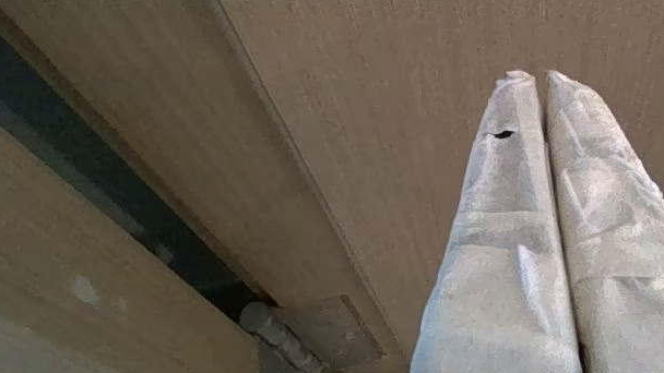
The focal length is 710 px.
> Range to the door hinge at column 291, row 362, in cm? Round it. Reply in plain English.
The depth of the door hinge at column 291, row 362 is 54 centimeters.
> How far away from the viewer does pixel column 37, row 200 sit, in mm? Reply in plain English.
The range from the camera to pixel column 37, row 200 is 267 millimeters.
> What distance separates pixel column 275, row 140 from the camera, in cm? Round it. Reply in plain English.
Relative to the camera, pixel column 275, row 140 sits at a depth of 30 centimeters.
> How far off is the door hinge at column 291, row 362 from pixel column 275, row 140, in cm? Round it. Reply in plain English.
distance from pixel column 275, row 140 to the door hinge at column 291, row 362 is roughly 28 centimeters
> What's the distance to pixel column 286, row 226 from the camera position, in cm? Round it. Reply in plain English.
The range from the camera to pixel column 286, row 226 is 37 centimeters.
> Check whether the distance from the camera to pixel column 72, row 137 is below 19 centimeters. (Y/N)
N
